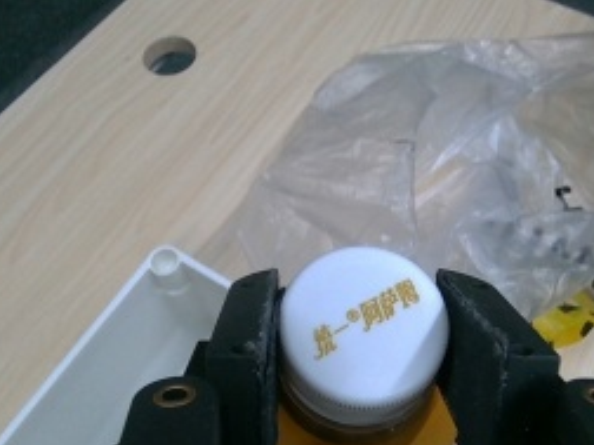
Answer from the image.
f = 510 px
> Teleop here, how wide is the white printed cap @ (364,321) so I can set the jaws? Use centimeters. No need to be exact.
3 cm wide.
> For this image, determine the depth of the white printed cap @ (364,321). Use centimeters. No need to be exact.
Its depth is about 9 cm.
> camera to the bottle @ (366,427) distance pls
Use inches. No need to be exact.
Around 4 in.
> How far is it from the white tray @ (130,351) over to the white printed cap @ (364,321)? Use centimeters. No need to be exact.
About 26 cm, straight-line.
